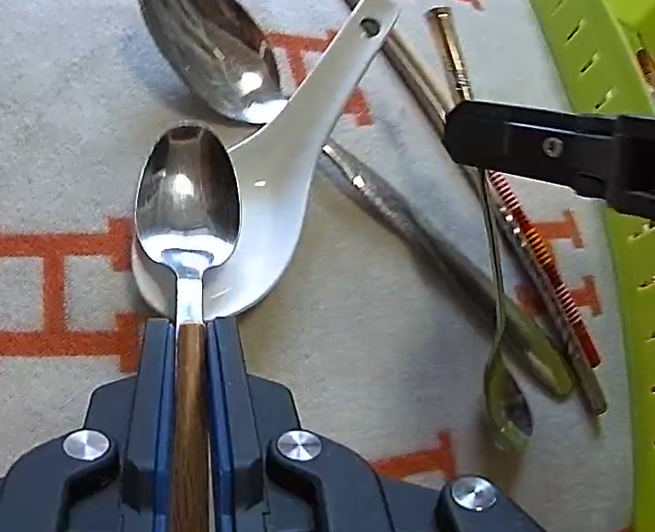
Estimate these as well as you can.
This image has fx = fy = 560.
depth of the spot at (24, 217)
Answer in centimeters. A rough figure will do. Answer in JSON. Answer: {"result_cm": 14}
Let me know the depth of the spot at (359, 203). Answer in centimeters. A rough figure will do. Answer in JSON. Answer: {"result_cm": 18}
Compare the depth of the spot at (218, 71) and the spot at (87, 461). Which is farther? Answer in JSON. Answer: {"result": "spot at (218, 71)"}
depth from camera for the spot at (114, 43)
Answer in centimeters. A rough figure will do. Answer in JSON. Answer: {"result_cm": 17}
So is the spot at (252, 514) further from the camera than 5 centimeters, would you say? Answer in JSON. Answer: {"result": true}
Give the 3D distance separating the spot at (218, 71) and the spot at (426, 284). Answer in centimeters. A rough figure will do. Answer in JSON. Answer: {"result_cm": 9}
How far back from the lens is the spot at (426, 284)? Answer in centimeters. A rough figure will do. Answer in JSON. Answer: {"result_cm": 18}
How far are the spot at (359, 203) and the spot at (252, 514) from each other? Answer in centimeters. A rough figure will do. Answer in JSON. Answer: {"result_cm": 12}
